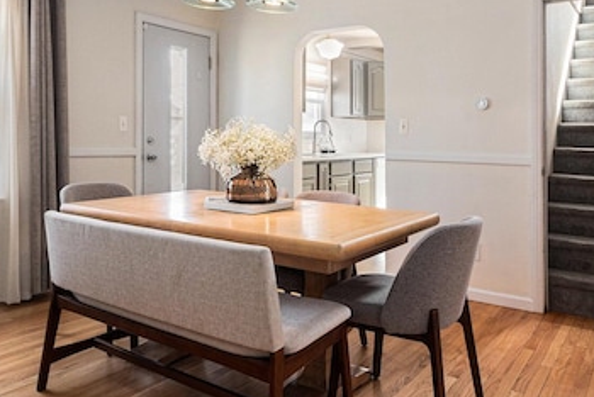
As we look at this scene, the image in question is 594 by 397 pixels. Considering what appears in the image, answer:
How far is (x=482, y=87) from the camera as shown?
3.52 m

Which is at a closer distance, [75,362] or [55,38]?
[75,362]

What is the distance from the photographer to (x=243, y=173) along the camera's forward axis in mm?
2547

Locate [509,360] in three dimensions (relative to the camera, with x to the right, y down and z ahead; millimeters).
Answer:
(1075, 807, 2715)

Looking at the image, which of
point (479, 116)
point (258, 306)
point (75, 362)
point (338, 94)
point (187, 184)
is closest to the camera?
point (258, 306)

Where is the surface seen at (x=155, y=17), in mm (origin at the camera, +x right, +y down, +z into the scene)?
(-1173, -1509, 4383)

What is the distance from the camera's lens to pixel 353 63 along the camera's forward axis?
6.32 m

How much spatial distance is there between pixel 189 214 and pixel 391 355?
1270 millimetres

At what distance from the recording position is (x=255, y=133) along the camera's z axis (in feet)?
8.05

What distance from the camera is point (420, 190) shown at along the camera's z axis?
389 cm

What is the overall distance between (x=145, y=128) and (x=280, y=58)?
1.29 metres

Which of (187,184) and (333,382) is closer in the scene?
(333,382)

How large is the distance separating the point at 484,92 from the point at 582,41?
76.3 inches

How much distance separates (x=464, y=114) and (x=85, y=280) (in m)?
2.63

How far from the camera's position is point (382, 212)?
2389 millimetres

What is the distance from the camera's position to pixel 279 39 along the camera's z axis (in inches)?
180

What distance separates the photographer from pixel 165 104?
4.55 metres

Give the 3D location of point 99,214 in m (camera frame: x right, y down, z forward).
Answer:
(-0.89, 0.06, 2.49)

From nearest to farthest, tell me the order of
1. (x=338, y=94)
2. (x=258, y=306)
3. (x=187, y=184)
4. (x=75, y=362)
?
(x=258, y=306)
(x=75, y=362)
(x=187, y=184)
(x=338, y=94)

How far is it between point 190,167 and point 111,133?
34.3 inches

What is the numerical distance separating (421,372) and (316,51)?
4.34m

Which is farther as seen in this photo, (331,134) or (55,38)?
(331,134)

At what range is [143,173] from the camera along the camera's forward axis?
4441 mm
